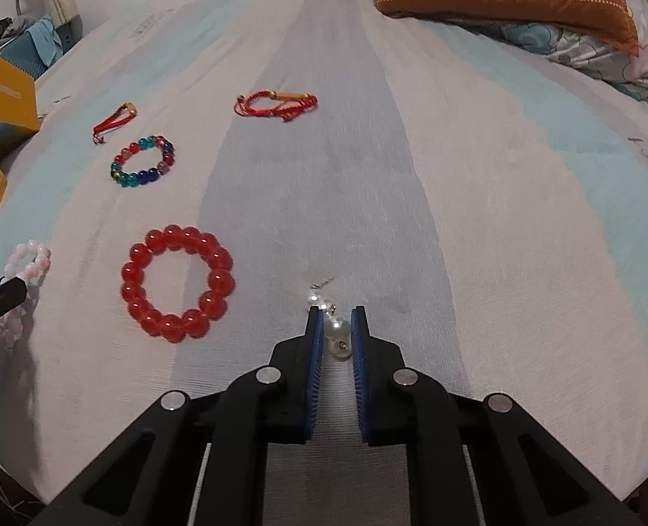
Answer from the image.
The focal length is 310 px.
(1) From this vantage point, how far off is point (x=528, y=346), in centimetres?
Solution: 12.9 cm.
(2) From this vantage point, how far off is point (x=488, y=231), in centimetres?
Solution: 17.0 cm.
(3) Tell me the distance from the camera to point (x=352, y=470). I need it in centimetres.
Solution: 10.9 cm.
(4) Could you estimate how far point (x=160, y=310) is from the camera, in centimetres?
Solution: 15.3 cm.
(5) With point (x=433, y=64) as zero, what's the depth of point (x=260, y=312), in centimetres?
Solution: -18.0 cm.
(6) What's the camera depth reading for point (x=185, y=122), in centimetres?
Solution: 25.1 cm.
